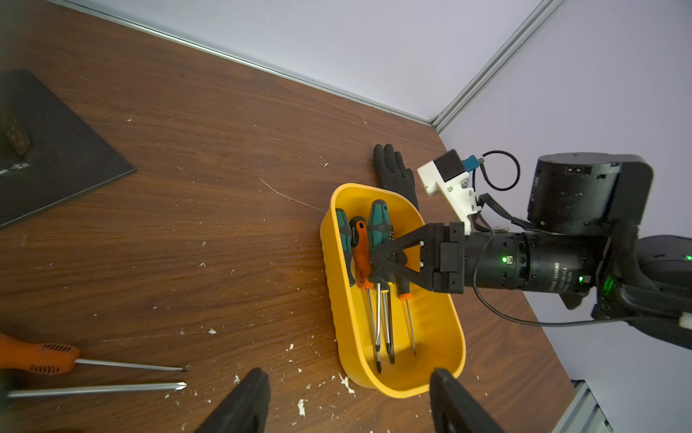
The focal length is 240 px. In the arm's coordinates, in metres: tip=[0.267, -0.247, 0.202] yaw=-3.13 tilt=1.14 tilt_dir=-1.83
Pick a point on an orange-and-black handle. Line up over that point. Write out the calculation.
Orange-and-black handle: pixel (360, 251)
Going straight down, the gripper lands at: (246, 395)
Offset right in the image ≈ 0.116 m
Offset up in the image ≈ 0.164 m
Image right, in the arm's axes = (cos(yaw), sin(yaw)) = (cos(-3.13), sin(-3.13)) = (-1.000, -0.012)
Image up, in the arm's axes = (-sin(yaw), cos(yaw)) = (0.012, -1.000)
Move = offset right × image right + offset up × image up = 0.116 × (-1.000, -0.012) + 0.164 × (0.012, -1.000) = (-0.114, -0.165) m
New position = tip + move = (0.267, -0.247) + (-0.114, -0.165) = (0.153, -0.412) m
Length of the move = √((-0.114)² + (-0.165)²) = 0.201 m
Lined up to begin with (within 0.02 m)? 0.201 ≥ 0.02, so no
